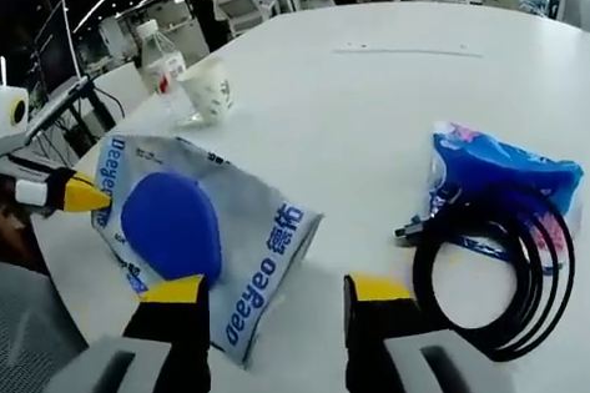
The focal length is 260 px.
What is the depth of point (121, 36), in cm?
458.5
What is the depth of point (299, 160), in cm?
25.8
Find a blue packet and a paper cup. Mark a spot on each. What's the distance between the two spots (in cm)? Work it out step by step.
Blue packet: pixel (473, 161), depth ≈ 14.9 cm
Paper cup: pixel (203, 82), depth ≈ 33.1 cm
Gap in the image plane ≈ 25.9 cm
Depth gap = 33.1 - 14.9 = 18.2 cm
Total distance = √(gap in the image plane² + depth gap²) = √(25.9² + 18.2²) = 31.7 cm
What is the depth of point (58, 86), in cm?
59.0
